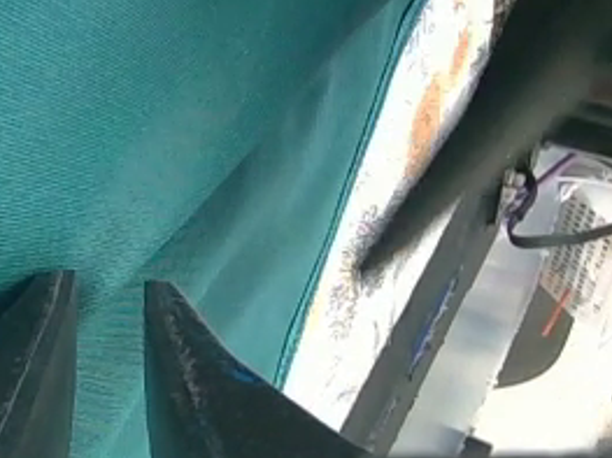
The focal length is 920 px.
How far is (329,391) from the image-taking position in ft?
1.185

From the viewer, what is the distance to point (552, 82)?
0.583 feet

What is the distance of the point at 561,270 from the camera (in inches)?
46.70

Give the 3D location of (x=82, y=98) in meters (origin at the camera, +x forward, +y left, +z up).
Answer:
(0.134, 0.034, 0.020)

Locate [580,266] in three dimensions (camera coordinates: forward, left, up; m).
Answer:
(1.159, -0.314, -0.042)

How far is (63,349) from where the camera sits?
119 millimetres

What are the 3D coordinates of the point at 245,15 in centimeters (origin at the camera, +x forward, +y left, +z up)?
(17.8, 1.2, 4.2)

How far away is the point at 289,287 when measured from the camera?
0.856ft

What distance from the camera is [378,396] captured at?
17.84 inches

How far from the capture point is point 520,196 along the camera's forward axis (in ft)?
2.049

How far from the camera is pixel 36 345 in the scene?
0.342ft

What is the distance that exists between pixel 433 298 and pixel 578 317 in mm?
770

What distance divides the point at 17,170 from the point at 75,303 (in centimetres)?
2.5

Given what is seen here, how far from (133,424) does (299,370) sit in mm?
120

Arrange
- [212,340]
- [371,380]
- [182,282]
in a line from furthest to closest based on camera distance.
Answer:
[371,380] > [182,282] > [212,340]

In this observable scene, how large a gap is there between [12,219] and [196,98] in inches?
2.09

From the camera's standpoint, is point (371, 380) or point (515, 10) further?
point (371, 380)

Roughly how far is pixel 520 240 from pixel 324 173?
40.4cm

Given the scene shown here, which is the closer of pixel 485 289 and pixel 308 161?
pixel 308 161

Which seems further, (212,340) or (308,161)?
(308,161)

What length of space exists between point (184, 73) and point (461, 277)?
0.428 meters

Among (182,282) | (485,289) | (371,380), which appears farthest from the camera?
(485,289)

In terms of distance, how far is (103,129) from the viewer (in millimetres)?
143
